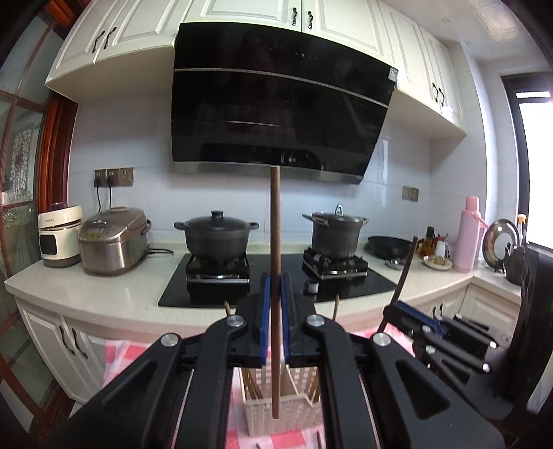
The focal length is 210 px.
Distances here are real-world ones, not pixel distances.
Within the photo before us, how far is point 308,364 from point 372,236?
47.99 inches

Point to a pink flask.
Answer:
(469, 235)

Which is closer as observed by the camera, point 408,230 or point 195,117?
point 195,117

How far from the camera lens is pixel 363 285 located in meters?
0.70

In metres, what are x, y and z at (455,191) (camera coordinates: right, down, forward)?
(1.206, -0.241, 1.041)

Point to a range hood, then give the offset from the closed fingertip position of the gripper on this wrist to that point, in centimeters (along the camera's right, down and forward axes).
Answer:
(279, 117), offset (1.7, -46.5, 62.8)

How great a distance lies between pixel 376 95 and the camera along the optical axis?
719 millimetres

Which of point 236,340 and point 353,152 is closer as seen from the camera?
point 236,340

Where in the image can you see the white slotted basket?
(260, 419)

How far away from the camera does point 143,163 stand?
2.837 ft

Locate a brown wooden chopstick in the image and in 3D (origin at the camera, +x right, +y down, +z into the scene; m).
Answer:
(275,227), at (0.000, 0.000, 0.123)

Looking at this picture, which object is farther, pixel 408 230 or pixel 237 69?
pixel 408 230

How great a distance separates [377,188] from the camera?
117.0cm

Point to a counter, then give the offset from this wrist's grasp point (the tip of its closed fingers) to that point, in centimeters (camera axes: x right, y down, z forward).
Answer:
[103,283], offset (-57.8, 15.4, 39.5)

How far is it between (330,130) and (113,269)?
3.309 ft

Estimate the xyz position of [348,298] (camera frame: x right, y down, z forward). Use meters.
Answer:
(0.226, 0.221, 0.612)

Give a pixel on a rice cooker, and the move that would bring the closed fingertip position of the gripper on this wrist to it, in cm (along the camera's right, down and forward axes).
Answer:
(112, 241), offset (-54.6, 1.4, 43.2)

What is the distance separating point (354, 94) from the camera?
718 millimetres

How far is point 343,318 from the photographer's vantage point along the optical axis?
0.52 meters

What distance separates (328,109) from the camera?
757 millimetres

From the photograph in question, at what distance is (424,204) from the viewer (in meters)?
1.28

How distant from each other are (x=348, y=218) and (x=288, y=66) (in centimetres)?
62.1

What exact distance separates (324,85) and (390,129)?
2.300 feet
